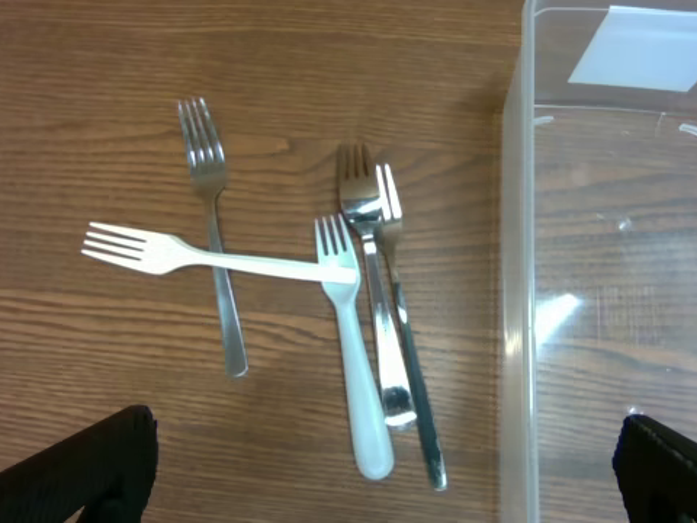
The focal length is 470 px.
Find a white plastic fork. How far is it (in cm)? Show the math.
Pixel: (147, 252)
Opposite edges: (85, 241), (318, 281)
Span in the image = sqrt((318 - 85)^2 + (281 - 241)^2) = 236 px
True span: about 15.9 cm
Depth = focal length * true span / span in the image = 470 * 15.9 / 236 = 31.7 cm
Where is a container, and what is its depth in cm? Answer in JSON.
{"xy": [675, 164], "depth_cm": 32.5}
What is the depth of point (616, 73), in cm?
30.0
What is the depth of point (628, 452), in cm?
9.1
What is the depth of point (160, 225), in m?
0.31
